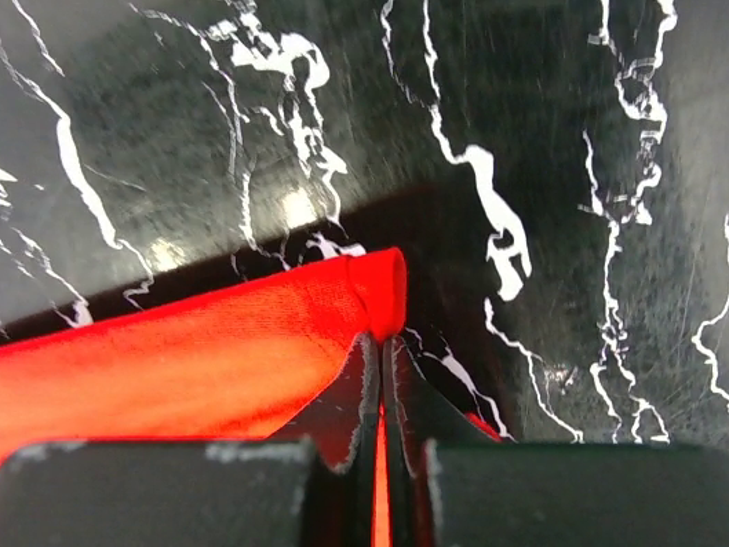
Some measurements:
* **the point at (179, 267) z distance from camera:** 21 centimeters
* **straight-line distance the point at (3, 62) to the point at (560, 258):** 20 centimeters
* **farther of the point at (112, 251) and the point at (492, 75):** the point at (112, 251)
